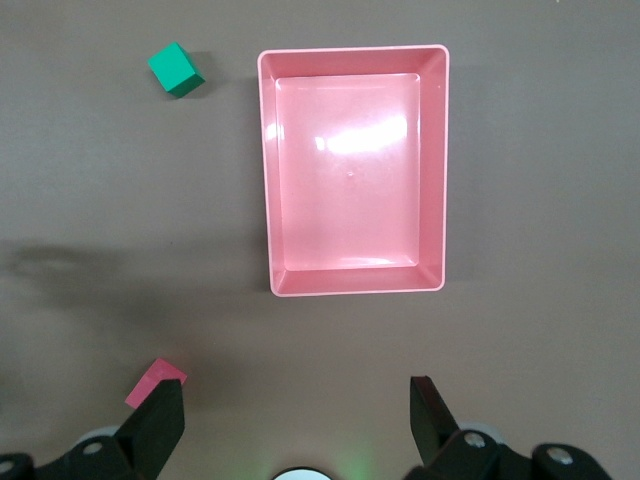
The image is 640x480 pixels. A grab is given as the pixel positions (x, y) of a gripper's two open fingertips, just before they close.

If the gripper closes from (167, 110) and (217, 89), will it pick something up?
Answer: No

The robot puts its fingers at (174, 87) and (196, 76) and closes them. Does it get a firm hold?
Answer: No

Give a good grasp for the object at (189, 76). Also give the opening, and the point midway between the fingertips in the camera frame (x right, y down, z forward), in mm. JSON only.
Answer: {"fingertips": [[156, 85], [204, 60]], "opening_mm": 78, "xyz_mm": [-205, -243, 554]}

